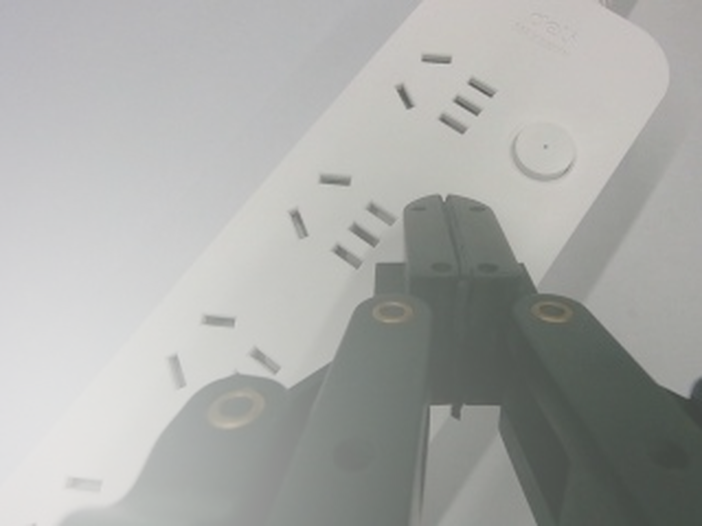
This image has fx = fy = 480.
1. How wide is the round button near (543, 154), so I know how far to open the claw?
The round button near (543, 154): about 1.5 centimeters.
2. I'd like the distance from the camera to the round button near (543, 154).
Looks like 11.4 centimeters.
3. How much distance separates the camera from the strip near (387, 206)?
About 11.4 centimeters from the camera.
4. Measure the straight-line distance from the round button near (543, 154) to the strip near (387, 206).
The distance is about 4.0 centimeters.
